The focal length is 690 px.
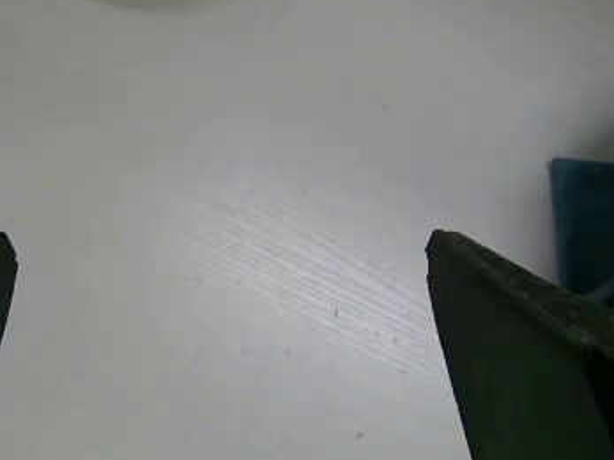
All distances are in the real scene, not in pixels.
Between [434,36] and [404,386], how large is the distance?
0.819 ft

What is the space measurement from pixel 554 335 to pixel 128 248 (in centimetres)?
33.0

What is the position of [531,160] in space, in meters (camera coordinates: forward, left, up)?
(0.517, -0.163, 0.052)

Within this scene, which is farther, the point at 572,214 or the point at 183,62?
the point at 572,214

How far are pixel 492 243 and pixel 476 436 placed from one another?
0.37 metres

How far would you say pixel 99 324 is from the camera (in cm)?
38.2

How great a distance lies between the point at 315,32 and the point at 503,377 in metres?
0.39

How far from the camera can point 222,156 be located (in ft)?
1.41

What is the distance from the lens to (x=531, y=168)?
0.52m

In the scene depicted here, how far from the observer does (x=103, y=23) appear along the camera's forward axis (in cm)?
41.6

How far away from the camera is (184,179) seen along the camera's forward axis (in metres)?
0.42

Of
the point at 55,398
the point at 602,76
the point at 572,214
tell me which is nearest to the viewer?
the point at 55,398

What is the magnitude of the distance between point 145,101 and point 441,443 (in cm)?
27.9

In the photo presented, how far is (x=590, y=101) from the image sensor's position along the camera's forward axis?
55.1cm

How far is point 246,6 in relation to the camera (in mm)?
455

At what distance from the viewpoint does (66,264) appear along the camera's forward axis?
381 millimetres

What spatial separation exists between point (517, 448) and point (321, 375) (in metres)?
0.32

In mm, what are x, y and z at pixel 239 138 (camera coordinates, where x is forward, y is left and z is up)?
(435, 43, 58)

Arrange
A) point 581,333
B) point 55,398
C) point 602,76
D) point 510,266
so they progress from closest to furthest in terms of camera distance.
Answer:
point 581,333 → point 510,266 → point 55,398 → point 602,76

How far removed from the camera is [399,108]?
19.04 inches

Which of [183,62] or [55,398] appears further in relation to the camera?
[183,62]

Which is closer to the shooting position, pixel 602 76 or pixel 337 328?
pixel 337 328

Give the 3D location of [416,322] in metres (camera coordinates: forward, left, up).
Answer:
(0.456, -0.069, -0.058)
